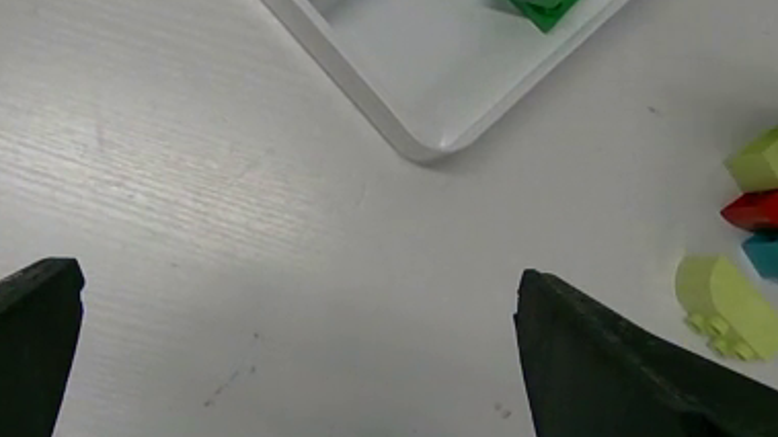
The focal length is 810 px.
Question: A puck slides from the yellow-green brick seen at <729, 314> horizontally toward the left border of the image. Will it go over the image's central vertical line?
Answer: yes

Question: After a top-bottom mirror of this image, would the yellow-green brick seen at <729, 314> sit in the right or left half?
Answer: right

